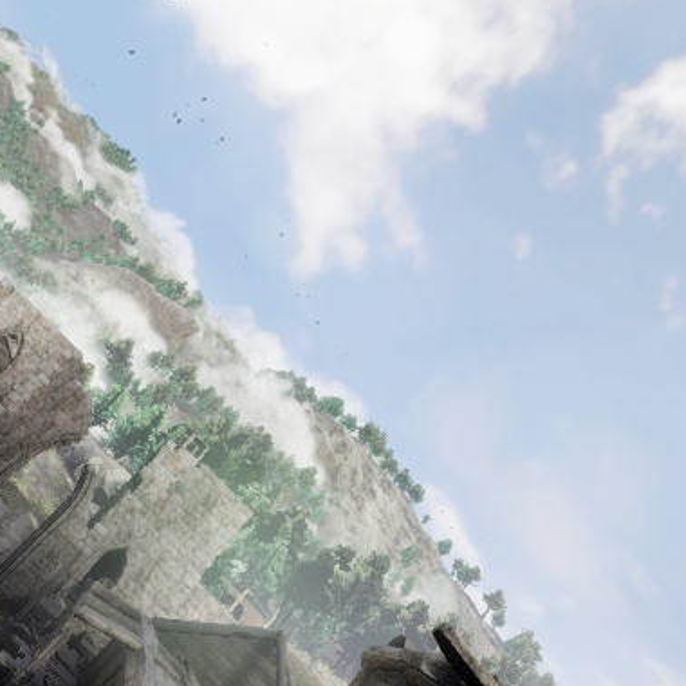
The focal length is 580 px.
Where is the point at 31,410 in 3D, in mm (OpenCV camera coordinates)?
(-16690, 3562, 29245)

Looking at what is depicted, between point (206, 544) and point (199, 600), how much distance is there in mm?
3200

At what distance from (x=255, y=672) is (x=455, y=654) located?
21.0 m

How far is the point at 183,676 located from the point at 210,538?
10.9 meters

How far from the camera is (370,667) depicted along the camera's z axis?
9.61 m

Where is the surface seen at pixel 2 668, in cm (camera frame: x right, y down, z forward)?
(-1311, 1236, 2162)

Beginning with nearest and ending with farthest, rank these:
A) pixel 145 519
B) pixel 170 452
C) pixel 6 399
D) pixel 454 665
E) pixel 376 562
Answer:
1. pixel 454 665
2. pixel 6 399
3. pixel 145 519
4. pixel 170 452
5. pixel 376 562

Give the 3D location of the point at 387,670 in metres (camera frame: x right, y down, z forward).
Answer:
(0.57, 4.92, 9.33)

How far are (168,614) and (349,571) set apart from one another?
40325mm

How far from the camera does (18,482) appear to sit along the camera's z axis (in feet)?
144

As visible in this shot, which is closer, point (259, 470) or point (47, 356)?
point (47, 356)

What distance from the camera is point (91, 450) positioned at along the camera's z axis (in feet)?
241

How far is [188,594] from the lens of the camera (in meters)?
32.0

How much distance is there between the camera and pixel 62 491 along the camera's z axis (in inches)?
2149

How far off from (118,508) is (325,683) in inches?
1774

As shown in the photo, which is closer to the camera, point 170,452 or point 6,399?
point 6,399

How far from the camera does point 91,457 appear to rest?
67385mm

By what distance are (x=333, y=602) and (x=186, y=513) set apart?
124ft

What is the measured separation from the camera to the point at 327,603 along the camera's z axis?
66.9 meters

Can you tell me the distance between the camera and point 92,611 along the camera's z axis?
1890cm

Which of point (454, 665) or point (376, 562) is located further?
point (376, 562)

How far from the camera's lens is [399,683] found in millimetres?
8888

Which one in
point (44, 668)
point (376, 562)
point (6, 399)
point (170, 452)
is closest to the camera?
point (44, 668)
